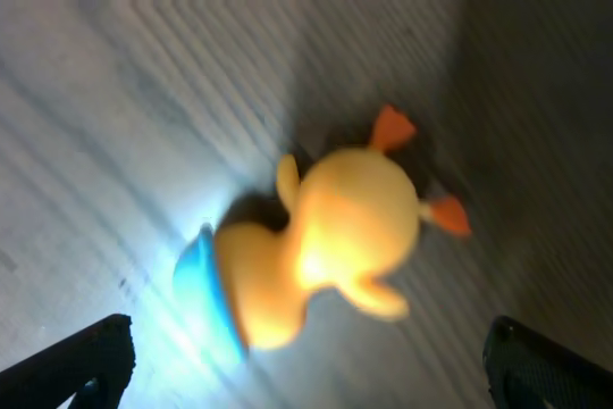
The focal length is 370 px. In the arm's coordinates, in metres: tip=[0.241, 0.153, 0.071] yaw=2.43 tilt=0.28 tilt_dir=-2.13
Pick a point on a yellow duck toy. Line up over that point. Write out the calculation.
Yellow duck toy: at (347, 239)
Spot straight below the gripper: (306, 270)
Error right in the picture ≈ 0.015 m
Error up in the picture ≈ 0.013 m
Picture right, in the arm's axes = (cos(yaw), sin(yaw)) = (cos(2.43), sin(2.43)) = (-0.757, 0.653)
Picture up, in the arm's axes = (-sin(yaw), cos(yaw)) = (-0.653, -0.757)
Move = error right × picture right + error up × picture up = 0.015 × (-0.757, 0.653) + 0.013 × (-0.653, -0.757) = (-0.020, 0.000) m
Target = tip + move = (0.241, 0.153) + (-0.020, 0.000) = (0.221, 0.153) m
Distance to move = √((-0.020)² + 0.000²) = 0.02000 m
Lined up before moving (within 0.02 m)? 0.02000 ≥ 0.02, so no
